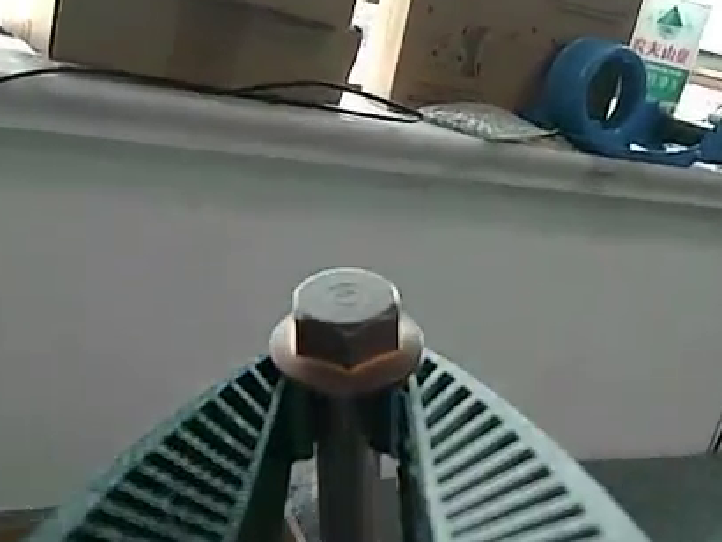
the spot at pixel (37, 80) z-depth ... 0.37m
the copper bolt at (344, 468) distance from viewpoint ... 0.11m
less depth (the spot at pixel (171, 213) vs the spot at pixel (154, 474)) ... the spot at pixel (154, 474)
